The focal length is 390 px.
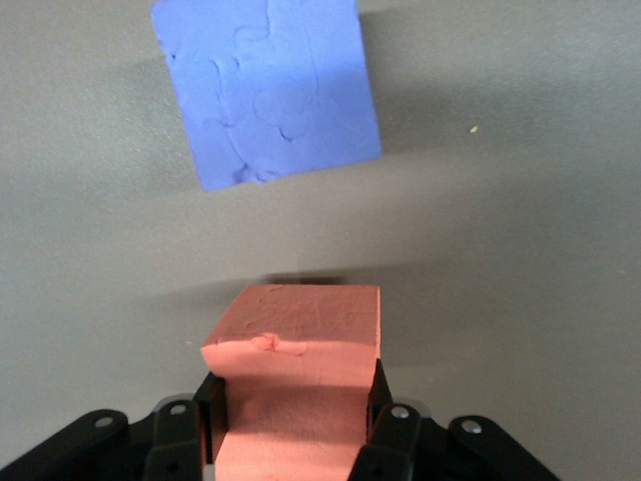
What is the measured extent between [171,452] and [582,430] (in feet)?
0.79

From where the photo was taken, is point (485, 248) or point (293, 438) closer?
point (293, 438)

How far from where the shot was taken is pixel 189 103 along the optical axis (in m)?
0.12

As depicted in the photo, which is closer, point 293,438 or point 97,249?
point 293,438

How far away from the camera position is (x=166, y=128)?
0.591ft

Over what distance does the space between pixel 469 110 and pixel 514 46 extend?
0.03 metres

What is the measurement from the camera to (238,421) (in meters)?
0.14

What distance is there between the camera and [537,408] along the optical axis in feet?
0.73

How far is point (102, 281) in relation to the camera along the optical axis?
0.20 m

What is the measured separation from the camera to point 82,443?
0.10 meters

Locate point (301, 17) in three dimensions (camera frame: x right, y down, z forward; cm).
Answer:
(-0.6, -6.7, 11.4)

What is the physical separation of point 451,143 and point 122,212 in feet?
0.54

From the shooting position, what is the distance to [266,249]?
197mm

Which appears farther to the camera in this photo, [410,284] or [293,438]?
[410,284]

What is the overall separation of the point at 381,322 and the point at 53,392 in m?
0.19

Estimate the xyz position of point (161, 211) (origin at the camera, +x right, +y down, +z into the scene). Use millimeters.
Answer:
(-80, -16, 192)

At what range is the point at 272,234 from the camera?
195mm

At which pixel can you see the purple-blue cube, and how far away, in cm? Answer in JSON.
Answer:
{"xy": [265, 90], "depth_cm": 11.8}
